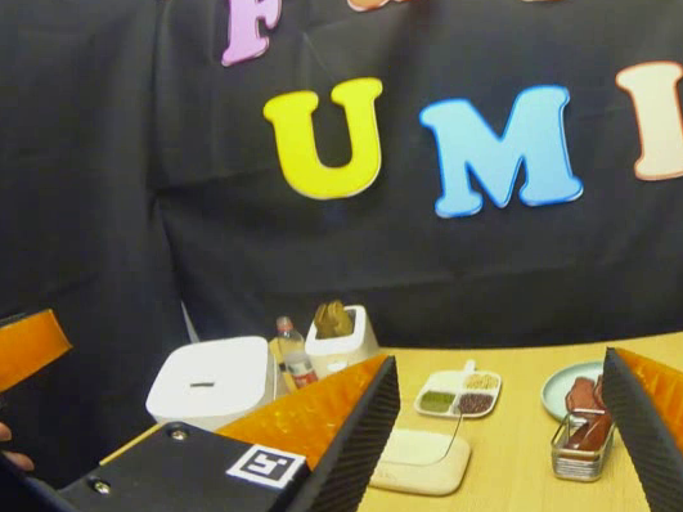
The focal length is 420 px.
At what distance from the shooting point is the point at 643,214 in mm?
731

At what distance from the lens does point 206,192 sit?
1.179m

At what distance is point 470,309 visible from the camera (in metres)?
0.991

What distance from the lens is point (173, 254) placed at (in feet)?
4.221

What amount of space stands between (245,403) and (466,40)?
94.5 cm

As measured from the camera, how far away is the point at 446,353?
0.965 m

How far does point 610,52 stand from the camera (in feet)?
2.182

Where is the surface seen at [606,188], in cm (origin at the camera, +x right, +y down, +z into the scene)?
(57.5, -15.8, 76.0)

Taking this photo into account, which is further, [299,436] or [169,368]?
[169,368]

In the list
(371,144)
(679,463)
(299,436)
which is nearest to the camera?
(679,463)

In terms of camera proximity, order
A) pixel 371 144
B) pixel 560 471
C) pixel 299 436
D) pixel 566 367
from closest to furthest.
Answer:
pixel 299 436
pixel 560 471
pixel 566 367
pixel 371 144

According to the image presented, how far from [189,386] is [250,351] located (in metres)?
0.161

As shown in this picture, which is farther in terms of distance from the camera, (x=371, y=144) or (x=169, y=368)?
(x=371, y=144)

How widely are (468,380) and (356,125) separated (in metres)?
0.701

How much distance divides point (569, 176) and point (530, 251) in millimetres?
218

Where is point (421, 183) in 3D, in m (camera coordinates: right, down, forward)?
(0.185, -0.192, 0.942)

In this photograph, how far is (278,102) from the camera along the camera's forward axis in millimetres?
1011

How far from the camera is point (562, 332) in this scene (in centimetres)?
90.0

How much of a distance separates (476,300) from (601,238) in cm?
34.8

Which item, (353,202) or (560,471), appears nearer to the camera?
(560,471)

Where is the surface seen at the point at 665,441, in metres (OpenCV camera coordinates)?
(0.070, 0.057, 0.068)

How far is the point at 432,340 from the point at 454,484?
1.876 ft

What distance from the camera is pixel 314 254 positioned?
110.5 cm
